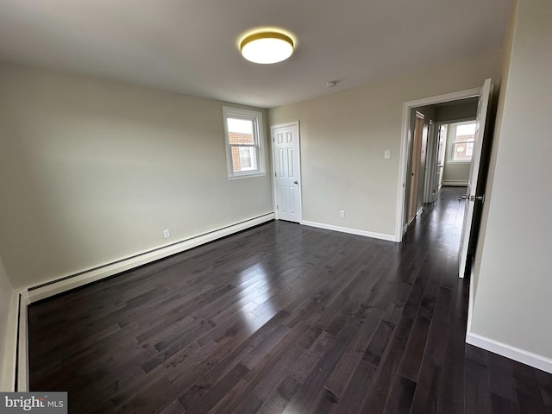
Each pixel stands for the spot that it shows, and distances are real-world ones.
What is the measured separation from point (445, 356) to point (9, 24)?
3946mm

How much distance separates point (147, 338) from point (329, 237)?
9.65ft

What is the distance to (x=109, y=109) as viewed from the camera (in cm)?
277

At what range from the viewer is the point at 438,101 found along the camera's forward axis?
2932 millimetres

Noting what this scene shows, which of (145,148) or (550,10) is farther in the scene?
(145,148)

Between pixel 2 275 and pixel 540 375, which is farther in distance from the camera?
pixel 2 275

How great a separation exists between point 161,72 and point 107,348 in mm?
2826

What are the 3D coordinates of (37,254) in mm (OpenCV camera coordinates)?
(-2606, 523, 2436)

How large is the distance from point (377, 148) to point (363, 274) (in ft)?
6.53

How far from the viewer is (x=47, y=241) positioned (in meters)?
2.48

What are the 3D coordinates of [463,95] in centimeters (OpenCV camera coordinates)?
(228, -136, 271)

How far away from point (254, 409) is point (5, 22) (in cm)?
312

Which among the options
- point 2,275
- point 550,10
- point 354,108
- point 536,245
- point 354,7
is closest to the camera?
point 550,10

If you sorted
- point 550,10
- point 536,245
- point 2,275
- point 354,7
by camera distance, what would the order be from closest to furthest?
point 550,10
point 536,245
point 354,7
point 2,275

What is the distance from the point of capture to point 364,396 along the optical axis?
133cm

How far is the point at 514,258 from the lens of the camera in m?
1.44

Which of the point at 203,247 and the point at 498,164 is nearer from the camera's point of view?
the point at 498,164

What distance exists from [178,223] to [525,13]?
399 cm

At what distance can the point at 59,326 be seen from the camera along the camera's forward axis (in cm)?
206

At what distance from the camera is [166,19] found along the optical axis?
5.43ft

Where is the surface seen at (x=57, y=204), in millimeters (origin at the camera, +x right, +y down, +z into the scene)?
(-2464, -24, 2512)

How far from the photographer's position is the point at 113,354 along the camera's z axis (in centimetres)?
171

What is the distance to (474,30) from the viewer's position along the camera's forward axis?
2004 millimetres
